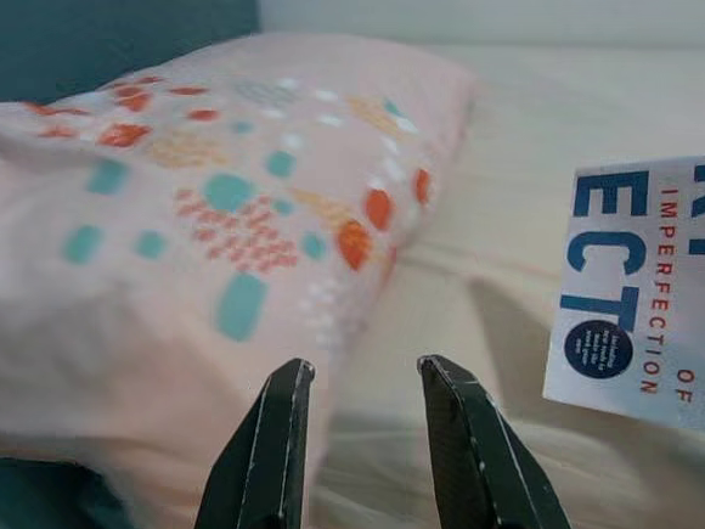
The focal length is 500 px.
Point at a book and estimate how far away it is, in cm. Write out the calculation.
Pixel: (644, 292)
Opposite edges: (630, 163), (630, 416)
Span in the image = 416 - 163 = 253 px
Actual span ≈ 14.3 cm
Distance = focal length × actual span / span in the image = 500 × 14.3 / 253 = 28.3 cm
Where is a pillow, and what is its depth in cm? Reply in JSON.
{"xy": [147, 232], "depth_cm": 27.6}
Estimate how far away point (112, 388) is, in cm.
26.2
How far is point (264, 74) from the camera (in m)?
0.45
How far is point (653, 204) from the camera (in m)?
0.27
